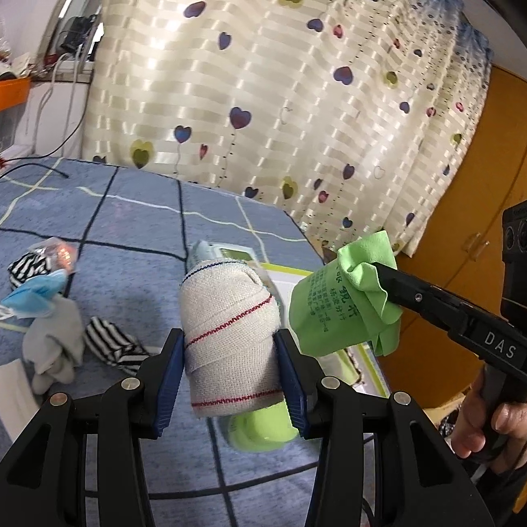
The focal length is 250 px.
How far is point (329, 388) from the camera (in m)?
0.072
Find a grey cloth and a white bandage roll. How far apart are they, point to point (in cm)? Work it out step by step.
Grey cloth: at (52, 344), depth ~ 16.8 cm
White bandage roll: at (230, 317), depth ~ 10.5 cm
Gap across the image ~ 15.7 cm
Depth gap = 16.8 - 10.5 = 6.3 cm
Distance = sqrt(gap across the image**2 + depth gap**2) = sqrt(15.7**2 + 6.3**2) = 16.9 cm
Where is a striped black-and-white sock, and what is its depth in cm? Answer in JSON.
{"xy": [119, 350], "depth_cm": 21.1}
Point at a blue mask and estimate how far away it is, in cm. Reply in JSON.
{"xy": [29, 300], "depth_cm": 16.2}
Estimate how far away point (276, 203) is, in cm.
82.4
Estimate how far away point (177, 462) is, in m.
0.175
